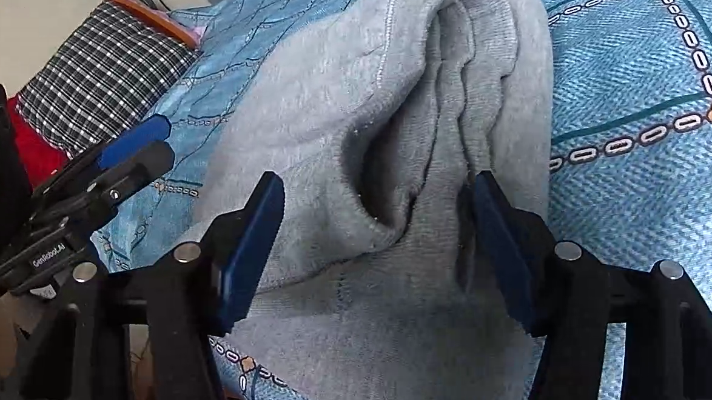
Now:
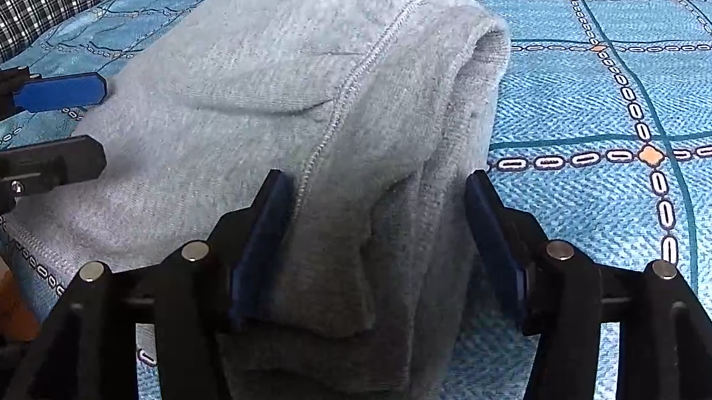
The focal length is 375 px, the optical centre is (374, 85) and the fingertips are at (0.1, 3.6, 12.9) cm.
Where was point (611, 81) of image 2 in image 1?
[671, 27]
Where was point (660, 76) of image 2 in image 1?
out of view
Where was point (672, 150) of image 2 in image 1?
out of view
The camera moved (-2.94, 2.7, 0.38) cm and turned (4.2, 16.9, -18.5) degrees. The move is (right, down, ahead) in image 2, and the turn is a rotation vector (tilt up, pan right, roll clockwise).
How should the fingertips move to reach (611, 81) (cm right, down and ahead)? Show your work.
In image 1: (671, 27)
Lens distortion: too large to triangulate
Depth by eye ≈ 18.1 cm
Right of the camera ≈ 13.4 cm
Down from the camera ≈ -0.2 cm
Offset = (right, down, depth) - fingertips = (13.4, -0.2, 18.1) - (0.1, 3.6, 12.9) = (13.3, -3.8, 5.2) cm
Between the fingers? no
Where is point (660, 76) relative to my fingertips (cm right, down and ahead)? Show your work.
In image 1: out of view, so can't triangulate
Depth by eye ≈ 18.0 cm
Right of the camera ≈ 17.6 cm
Down from the camera ≈ -0.6 cm
Offset = (right, down, depth) - fingertips = (17.6, -0.6, 18.0) - (0.1, 3.6, 12.9) = (17.5, -4.2, 5.1) cm
Between the fingers? no
